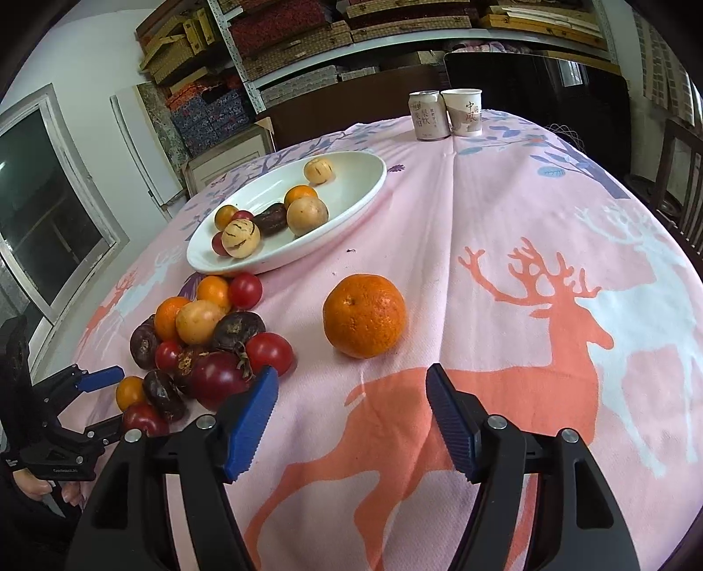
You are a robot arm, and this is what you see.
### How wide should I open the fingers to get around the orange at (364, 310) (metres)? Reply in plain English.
The breadth of the orange at (364, 310) is about 0.044 m.

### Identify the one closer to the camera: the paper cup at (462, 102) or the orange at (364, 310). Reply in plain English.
Looking at the paper cup at (462, 102) and the orange at (364, 310), what sits nearer the lens is the orange.

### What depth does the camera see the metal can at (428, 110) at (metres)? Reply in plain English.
The metal can at (428, 110) appears at a camera distance of 0.362 m.

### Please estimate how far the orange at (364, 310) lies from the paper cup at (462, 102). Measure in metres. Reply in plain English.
Between the orange at (364, 310) and the paper cup at (462, 102), the distance is 0.420 m.

